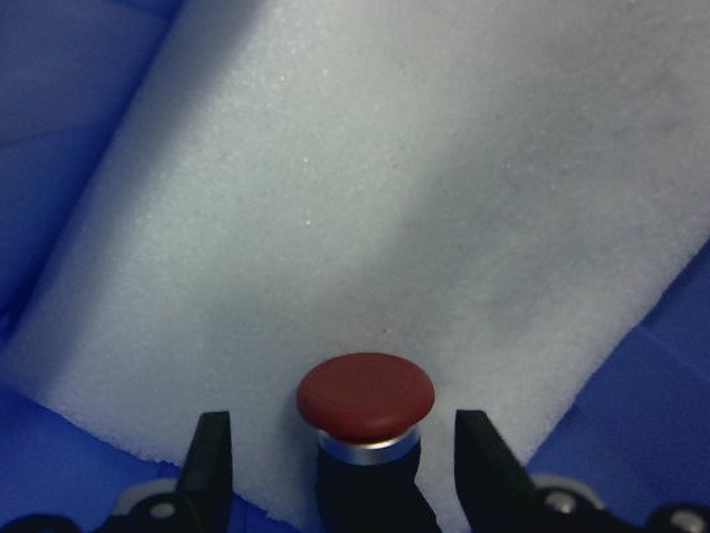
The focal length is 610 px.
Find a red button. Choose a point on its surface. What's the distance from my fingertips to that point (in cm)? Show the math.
Where the fingertips would meet: at (340, 445), depth ≈ 16.0 cm
Red button: at (364, 398), depth ≈ 16.8 cm
Forward = object depth - fingertip depth = 16.8 - 16.0 = 0.8 cm
Right of the fingertips ≈ 0.7 cm
Down from the fingertips ≈ -1.0 cm
Distance = √(forward² + right² + down²) = √(0.8² + 0.7² + (-1.0)²) = 1.5 cm
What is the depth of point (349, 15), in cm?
16.6
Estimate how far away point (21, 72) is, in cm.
9.8
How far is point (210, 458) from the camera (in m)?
0.130
